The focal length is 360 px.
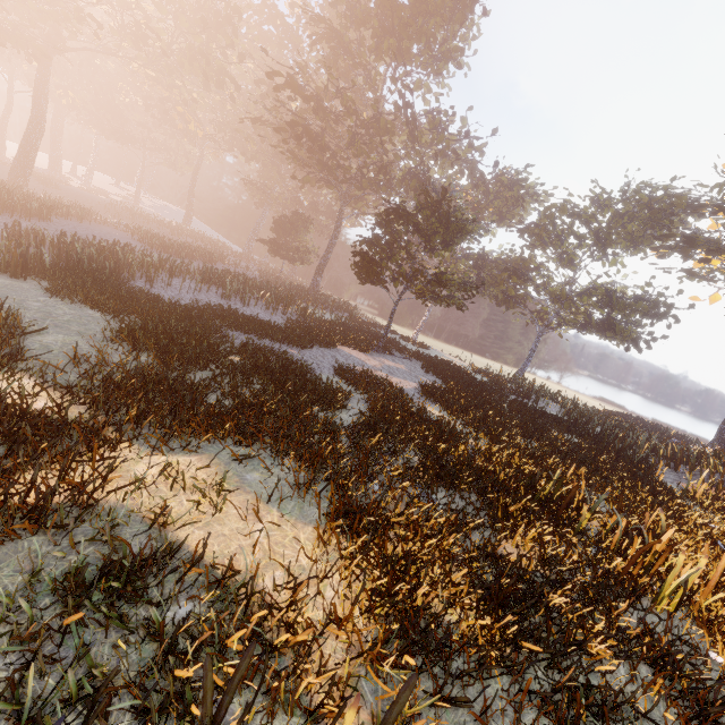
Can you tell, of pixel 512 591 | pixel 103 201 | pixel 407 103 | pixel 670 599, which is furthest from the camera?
pixel 103 201

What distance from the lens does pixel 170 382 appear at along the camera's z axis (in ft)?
22.9

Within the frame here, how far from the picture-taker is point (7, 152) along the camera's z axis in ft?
181

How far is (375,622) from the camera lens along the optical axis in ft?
12.8

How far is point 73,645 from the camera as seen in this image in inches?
110

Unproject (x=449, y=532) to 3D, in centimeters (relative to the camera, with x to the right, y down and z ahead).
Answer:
(132, 260, 553)

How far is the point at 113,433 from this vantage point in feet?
17.8

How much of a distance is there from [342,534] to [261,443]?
2205 millimetres

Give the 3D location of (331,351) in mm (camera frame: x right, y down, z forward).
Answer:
(-1382, -477, 16078)

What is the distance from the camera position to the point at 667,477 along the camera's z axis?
15.0m

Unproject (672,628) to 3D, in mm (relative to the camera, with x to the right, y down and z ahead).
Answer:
(4791, 4108, 5605)

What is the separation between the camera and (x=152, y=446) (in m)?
5.43

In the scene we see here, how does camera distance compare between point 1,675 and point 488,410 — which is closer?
point 1,675

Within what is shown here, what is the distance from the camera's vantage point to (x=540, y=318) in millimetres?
38125

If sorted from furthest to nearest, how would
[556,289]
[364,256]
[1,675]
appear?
1. [556,289]
2. [364,256]
3. [1,675]

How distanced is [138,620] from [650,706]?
552 centimetres

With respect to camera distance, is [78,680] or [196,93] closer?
[78,680]

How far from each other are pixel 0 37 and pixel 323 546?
138 ft

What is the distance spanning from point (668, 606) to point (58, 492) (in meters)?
8.98

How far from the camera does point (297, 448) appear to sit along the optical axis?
22.3 feet

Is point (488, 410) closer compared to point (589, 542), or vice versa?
point (589, 542)

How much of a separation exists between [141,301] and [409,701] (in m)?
12.8

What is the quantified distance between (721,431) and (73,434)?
1581 inches
